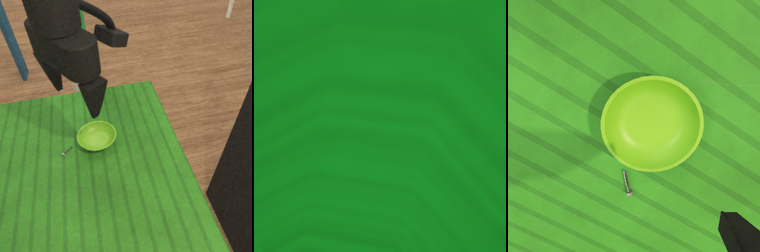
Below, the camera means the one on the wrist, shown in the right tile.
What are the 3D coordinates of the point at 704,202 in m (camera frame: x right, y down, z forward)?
(0.073, 0.079, 0.236)

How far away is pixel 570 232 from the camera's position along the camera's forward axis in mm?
254

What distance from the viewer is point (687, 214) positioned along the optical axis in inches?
9.53

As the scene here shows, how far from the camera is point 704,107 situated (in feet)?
0.66

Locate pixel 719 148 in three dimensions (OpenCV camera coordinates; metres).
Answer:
(0.080, 0.021, 0.214)

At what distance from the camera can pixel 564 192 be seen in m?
0.23

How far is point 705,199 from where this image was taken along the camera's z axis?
0.23 metres

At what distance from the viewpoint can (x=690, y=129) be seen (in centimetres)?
19.5

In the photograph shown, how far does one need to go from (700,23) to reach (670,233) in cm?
21.1

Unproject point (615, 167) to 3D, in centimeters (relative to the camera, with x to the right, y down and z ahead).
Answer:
(-1.8, 4.1, 22.3)

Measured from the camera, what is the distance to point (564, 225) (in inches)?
9.85

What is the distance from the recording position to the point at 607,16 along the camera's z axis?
17.5cm

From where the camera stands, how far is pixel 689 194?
0.23m
